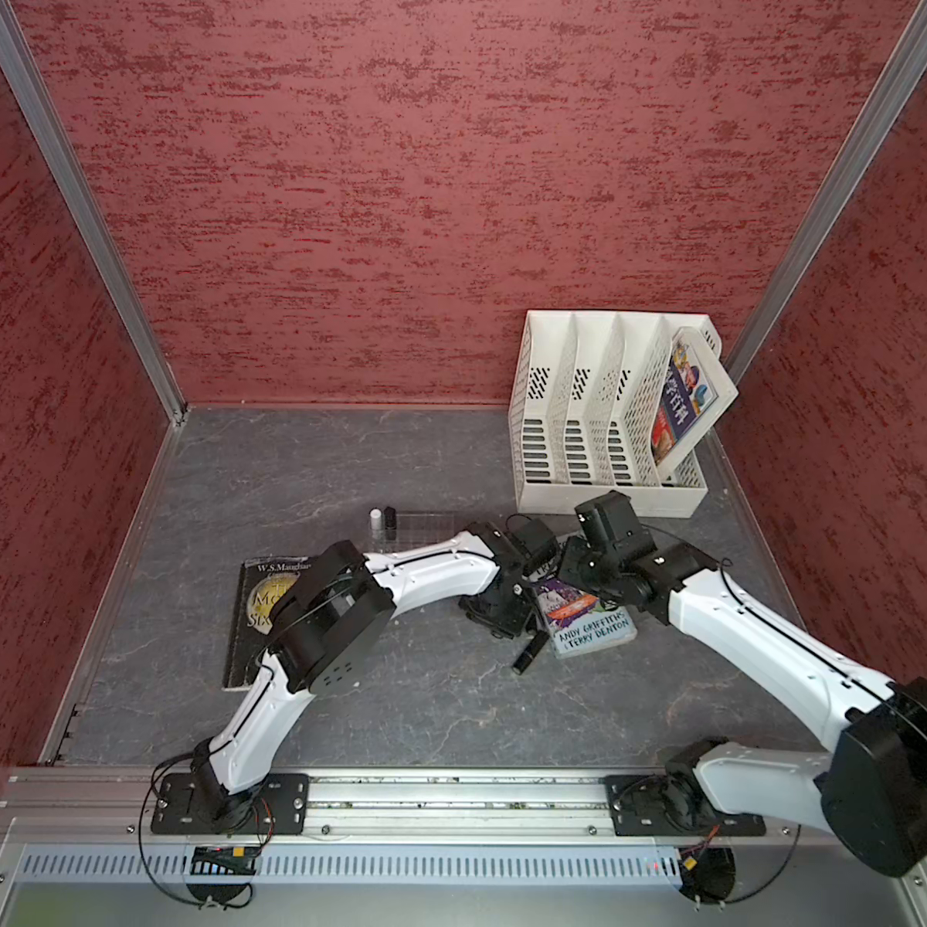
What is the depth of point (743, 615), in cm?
52.5
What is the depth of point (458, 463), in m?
1.145
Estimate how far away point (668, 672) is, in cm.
88.2
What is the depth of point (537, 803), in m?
0.770
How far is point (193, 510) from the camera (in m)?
1.068
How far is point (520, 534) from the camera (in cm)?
76.2
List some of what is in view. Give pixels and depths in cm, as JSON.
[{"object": "black lipstick", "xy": [521, 663], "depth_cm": 86.7}, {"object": "black Maugham book", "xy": [257, 581], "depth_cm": 94.8}, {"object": "white file organizer rack", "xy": [582, 396], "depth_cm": 117.7}, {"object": "aluminium base rail", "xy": [463, 810], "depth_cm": 76.0}, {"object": "clear acrylic lipstick organizer", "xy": [412, 533], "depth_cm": 101.2}, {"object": "colourful book in rack", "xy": [691, 390], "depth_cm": 97.0}]
